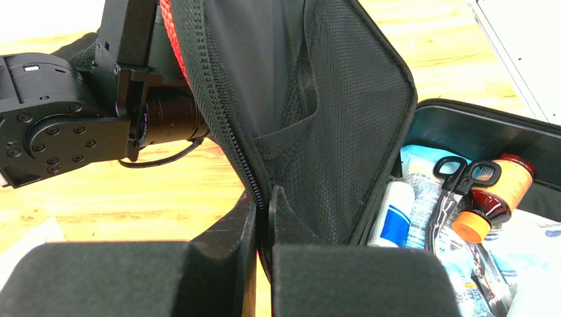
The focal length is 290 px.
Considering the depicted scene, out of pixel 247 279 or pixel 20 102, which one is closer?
pixel 247 279

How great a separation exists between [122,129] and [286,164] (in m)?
0.119

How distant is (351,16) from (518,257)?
11.38 inches

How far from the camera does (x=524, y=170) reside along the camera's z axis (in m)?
0.294

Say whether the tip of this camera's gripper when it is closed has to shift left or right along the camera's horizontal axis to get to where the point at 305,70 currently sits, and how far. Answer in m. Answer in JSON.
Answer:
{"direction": "right", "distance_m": 0.026}

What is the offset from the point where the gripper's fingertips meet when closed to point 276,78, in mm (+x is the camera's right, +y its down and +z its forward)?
(5, -65, 15)

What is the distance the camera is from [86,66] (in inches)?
8.27

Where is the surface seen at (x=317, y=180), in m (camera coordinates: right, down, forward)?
(0.027, 0.016, 0.194)

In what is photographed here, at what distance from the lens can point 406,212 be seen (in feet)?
0.995

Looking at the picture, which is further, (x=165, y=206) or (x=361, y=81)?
(x=165, y=206)

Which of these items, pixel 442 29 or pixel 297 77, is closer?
pixel 297 77

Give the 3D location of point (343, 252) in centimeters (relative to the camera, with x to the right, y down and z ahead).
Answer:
(0.8, 1.1, 3.3)

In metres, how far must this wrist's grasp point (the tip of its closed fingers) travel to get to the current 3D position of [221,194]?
0.239

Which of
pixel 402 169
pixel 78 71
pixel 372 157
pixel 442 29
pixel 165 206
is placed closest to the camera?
pixel 78 71

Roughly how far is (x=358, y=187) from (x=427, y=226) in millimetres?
114

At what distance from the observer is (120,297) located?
0.030 m

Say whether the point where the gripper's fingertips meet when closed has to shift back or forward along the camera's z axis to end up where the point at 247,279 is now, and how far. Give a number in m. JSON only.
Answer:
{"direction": "back", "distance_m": 0.082}

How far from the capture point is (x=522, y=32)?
1.572 ft

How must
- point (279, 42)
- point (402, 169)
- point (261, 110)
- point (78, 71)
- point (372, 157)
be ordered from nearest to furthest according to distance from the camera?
point (261, 110)
point (279, 42)
point (78, 71)
point (372, 157)
point (402, 169)

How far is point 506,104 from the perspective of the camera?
0.387m

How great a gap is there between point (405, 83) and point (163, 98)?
229mm

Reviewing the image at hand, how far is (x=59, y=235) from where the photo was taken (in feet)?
1.232

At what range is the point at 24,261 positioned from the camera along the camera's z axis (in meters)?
0.032

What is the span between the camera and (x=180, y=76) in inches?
8.27

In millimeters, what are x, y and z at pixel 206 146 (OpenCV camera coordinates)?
(-105, -15, 418)

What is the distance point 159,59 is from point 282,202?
0.471 ft

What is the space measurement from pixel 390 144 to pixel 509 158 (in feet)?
0.484
